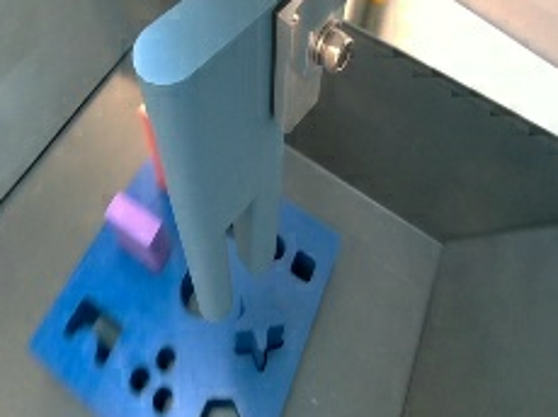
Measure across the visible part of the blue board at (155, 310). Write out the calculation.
Physical span: about 23.2 cm
Opposite edges: (71, 281), (298, 360)
Span in the image = sqrt((298 - 71)^2 + (360 - 281)^2) = 240 px
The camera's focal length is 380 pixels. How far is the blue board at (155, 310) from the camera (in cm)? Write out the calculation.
Distance = focal length * physical span / span in the image = 380 * 23.2 / 240 = 36.7 cm
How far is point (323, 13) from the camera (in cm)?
11.4
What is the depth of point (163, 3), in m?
0.518
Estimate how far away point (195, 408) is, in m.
0.334
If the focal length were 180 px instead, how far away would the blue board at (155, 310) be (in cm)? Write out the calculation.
Distance = focal length * physical span / span in the image = 180 * 23.2 / 240 = 17.4 cm
